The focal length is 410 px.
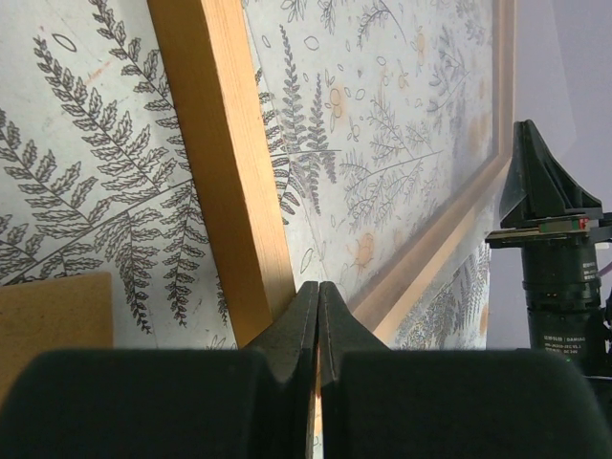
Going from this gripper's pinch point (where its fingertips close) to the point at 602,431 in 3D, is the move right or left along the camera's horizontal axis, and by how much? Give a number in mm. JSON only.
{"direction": "right", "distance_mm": 17}

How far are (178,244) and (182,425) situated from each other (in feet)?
0.331

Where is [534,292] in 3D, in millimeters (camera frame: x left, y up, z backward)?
(-194, -53, -338)

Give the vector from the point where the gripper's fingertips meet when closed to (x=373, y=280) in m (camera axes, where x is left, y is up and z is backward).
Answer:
(-0.034, -0.009, -0.089)

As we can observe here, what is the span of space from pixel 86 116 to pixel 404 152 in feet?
0.651

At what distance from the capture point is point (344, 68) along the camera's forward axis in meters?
0.195

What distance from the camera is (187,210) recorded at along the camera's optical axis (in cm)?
12.9

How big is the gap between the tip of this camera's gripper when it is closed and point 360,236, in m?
0.079

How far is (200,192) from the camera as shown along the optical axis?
5.11 inches

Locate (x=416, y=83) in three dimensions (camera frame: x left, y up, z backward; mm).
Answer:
(-73, 96, -268)

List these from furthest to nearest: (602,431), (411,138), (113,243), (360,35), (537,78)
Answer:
(537,78)
(411,138)
(360,35)
(113,243)
(602,431)

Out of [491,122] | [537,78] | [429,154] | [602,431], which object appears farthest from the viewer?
[537,78]

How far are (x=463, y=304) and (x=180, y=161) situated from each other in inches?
14.43

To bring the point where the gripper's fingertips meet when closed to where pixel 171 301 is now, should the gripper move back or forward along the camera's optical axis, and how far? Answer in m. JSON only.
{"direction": "back", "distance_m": 0.022}

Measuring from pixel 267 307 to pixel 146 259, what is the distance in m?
0.039

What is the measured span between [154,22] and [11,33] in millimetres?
36

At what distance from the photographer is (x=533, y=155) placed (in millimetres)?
312

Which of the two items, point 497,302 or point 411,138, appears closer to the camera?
point 411,138

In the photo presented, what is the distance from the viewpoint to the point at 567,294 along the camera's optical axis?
12.55 inches

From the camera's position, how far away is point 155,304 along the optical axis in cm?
12.2

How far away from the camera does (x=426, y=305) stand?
1.054 ft

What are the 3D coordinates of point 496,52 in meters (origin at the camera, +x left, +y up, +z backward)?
(-0.210, 0.195, -0.441)

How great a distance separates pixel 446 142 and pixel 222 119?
0.254 metres

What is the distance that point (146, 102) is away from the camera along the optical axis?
0.115 meters

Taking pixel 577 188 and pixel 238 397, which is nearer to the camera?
pixel 238 397

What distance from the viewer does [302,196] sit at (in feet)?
0.578

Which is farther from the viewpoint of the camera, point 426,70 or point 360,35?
point 426,70
